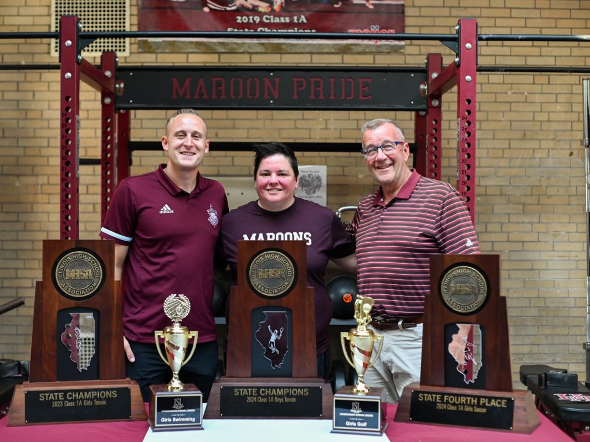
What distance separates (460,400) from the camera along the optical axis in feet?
5.82

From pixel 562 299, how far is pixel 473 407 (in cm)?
375

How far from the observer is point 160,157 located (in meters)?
4.95

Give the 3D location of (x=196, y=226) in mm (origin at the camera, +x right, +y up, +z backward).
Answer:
(-409, -23, -2413)

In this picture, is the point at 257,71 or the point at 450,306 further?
the point at 257,71

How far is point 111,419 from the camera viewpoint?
1.80 metres

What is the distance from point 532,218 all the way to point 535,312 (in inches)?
31.7

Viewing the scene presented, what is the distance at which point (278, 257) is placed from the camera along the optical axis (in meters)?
1.91

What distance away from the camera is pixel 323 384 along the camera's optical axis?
6.13 feet

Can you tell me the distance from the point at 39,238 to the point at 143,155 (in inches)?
44.9

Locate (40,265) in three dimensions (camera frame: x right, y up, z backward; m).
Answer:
(-2.12, -0.37, -4.83)

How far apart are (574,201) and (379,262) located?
343cm

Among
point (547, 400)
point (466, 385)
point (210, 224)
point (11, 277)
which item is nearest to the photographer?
point (466, 385)

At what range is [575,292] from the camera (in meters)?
5.07

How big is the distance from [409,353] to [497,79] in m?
3.42

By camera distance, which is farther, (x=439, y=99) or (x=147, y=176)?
(x=439, y=99)

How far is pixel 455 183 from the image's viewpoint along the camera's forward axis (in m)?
5.05

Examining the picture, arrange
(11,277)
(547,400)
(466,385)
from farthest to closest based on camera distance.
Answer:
(11,277) → (547,400) → (466,385)

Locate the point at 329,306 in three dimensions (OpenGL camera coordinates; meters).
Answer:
(0.15, -0.36, -2.45)

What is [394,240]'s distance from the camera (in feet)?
7.67

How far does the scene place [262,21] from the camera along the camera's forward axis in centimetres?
488

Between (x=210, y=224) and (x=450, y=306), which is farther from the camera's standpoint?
(x=210, y=224)

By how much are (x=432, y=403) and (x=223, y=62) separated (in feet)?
12.5
